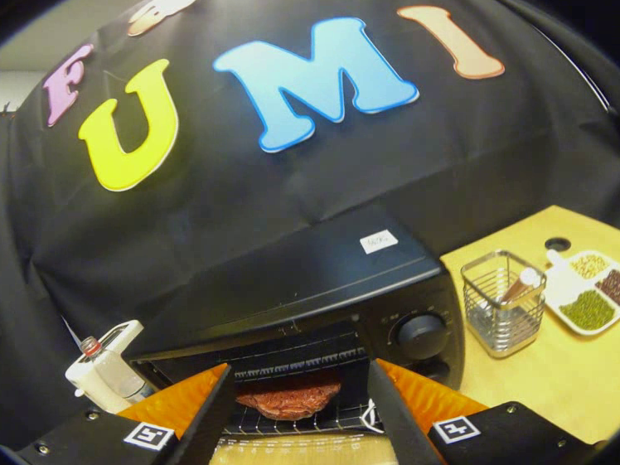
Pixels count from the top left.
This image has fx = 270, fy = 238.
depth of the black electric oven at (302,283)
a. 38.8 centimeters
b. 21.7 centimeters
b
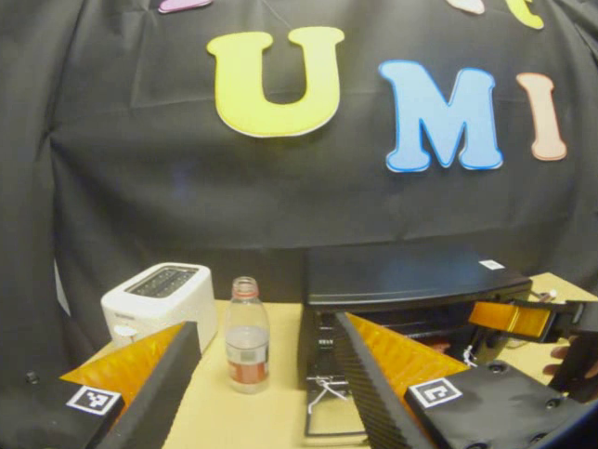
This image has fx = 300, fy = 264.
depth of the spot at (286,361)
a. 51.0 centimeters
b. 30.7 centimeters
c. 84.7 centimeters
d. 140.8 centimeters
a
